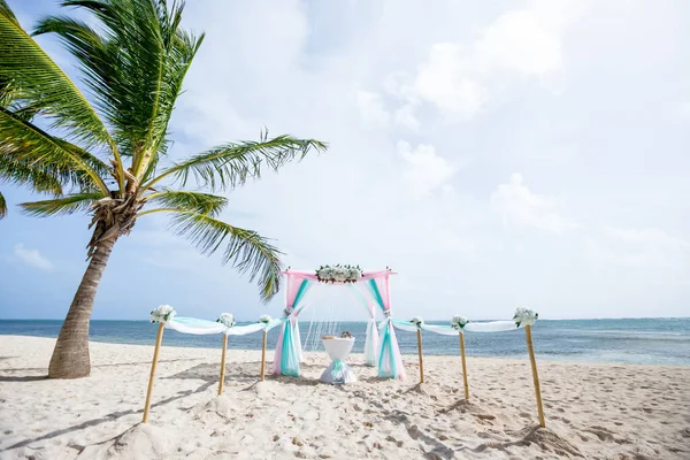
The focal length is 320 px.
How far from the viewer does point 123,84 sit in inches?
201

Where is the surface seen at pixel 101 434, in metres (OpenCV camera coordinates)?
(-2.47, 2.07, 3.30)

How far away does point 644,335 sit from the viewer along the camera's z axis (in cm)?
2409

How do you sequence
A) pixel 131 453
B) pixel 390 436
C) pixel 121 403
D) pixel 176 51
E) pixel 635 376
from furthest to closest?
pixel 635 376
pixel 176 51
pixel 121 403
pixel 390 436
pixel 131 453

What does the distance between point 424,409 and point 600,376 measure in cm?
527

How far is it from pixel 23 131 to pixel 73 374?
13.2 feet

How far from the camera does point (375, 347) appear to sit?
26.4ft

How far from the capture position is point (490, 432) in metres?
3.64

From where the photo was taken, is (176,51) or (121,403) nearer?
(121,403)

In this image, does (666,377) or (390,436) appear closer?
(390,436)

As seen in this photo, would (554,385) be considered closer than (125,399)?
No

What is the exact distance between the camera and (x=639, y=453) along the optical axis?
3.17 m

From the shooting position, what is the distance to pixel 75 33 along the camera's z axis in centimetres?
533

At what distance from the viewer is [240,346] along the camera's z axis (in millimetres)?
20531

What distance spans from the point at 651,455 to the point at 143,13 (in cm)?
821

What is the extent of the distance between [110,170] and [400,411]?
6.38 metres

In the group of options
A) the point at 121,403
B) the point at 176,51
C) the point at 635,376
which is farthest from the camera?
the point at 635,376

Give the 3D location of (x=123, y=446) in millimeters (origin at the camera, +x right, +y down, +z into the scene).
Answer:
(-2016, 1974, 2959)

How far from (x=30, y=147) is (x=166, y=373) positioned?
473 centimetres

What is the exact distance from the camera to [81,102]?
472 centimetres

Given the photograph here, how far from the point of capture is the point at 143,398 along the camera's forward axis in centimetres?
467

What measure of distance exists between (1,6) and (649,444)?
8.90 meters

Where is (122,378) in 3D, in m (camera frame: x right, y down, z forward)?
(-4.12, 2.76, 6.02)
